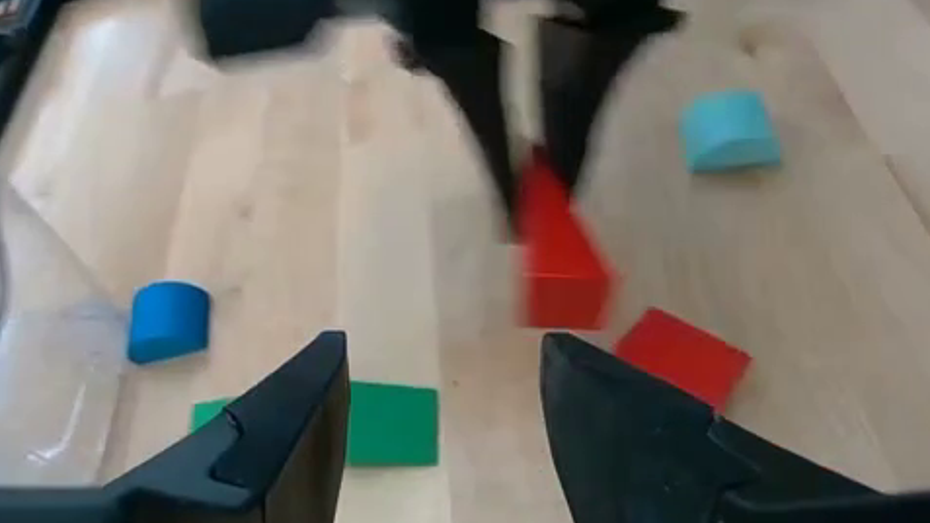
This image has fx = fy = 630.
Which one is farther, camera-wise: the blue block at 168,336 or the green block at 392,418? the blue block
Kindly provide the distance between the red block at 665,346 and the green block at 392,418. 10.2 centimetres
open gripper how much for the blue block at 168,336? 3.4 centimetres
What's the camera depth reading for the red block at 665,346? 21.6 centimetres
